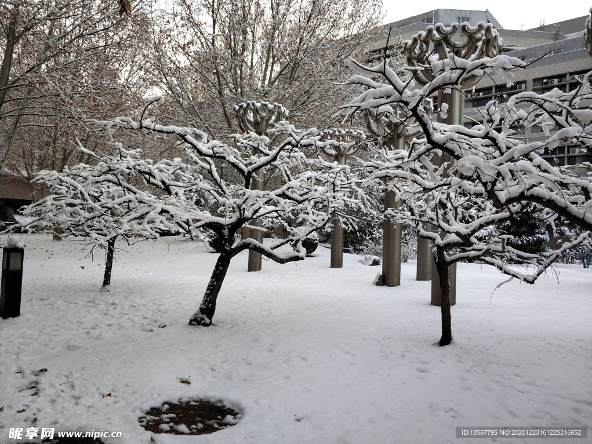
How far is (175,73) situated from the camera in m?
14.3

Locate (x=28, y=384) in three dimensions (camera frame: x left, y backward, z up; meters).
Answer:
(2.92, -4.30, -1.77)

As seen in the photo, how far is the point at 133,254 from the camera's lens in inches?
657

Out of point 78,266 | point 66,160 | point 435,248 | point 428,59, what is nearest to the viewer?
point 435,248

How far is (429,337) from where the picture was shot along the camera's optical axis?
617cm

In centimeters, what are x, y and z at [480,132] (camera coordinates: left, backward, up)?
(-145, -309, 70)

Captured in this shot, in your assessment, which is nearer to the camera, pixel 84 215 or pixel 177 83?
pixel 84 215

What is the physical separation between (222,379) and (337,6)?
14.5 metres

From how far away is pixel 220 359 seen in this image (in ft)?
17.5

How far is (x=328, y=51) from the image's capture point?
49.2ft

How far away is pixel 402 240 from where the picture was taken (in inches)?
800

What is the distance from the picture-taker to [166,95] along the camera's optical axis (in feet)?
52.7

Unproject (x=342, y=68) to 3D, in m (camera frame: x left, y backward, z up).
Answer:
(-1.88, -15.71, 6.15)

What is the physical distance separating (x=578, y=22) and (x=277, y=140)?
37.6 meters

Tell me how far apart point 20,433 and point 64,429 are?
0.32 meters

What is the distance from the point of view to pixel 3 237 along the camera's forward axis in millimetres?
21076

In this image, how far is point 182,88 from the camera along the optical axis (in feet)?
47.5

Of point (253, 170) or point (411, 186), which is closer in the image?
point (411, 186)

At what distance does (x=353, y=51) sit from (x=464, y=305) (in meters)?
11.3

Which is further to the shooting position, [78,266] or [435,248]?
[78,266]

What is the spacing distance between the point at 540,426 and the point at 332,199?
15.3 feet

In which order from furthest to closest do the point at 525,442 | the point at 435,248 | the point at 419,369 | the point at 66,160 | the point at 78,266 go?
the point at 66,160
the point at 78,266
the point at 435,248
the point at 419,369
the point at 525,442

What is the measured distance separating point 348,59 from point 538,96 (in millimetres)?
1480
